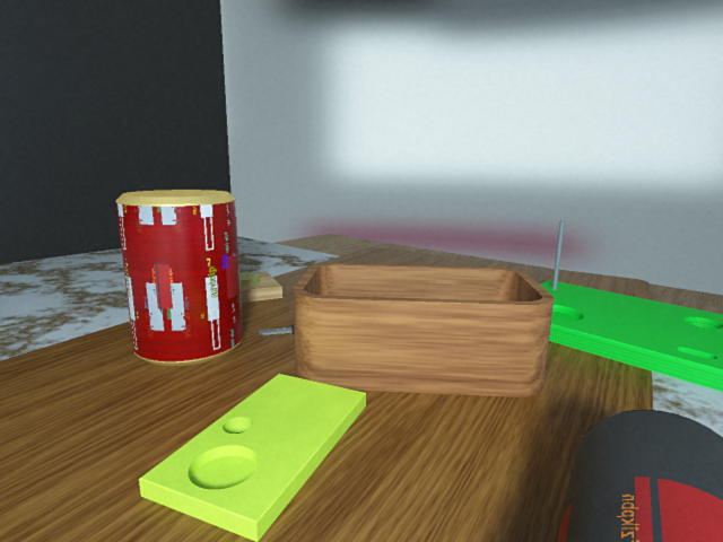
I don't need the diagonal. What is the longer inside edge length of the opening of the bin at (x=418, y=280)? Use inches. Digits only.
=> 5.6
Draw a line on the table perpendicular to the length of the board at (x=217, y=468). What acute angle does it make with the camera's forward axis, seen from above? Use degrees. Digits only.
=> 67
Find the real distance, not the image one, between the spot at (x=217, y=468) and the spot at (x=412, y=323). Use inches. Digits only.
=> 4.9
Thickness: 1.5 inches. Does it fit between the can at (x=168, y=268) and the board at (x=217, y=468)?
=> Yes.
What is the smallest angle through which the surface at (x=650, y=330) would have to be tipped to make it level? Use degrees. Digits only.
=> 0
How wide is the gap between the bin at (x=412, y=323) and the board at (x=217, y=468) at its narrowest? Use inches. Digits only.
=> 0.3
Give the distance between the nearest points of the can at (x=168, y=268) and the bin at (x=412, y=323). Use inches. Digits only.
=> 1.9
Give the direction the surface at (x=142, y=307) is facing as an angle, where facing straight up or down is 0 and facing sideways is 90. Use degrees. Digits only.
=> 90
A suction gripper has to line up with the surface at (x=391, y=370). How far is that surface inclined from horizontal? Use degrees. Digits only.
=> 90
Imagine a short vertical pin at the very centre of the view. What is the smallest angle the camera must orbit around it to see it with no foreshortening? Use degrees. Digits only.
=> 14
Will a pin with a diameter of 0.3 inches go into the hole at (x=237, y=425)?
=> Yes.
